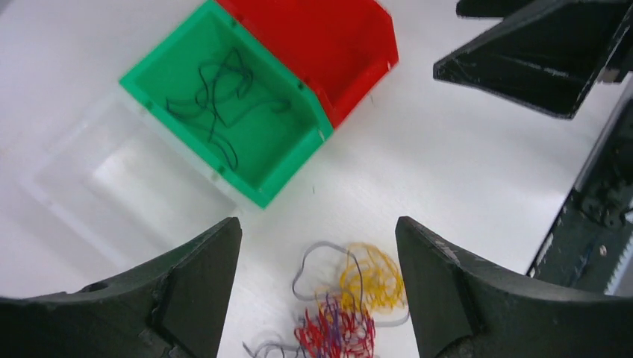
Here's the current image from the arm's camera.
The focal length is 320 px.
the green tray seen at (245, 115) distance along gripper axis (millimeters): 223
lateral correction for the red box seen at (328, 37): right
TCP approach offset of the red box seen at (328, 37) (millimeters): 314
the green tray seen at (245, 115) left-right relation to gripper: left
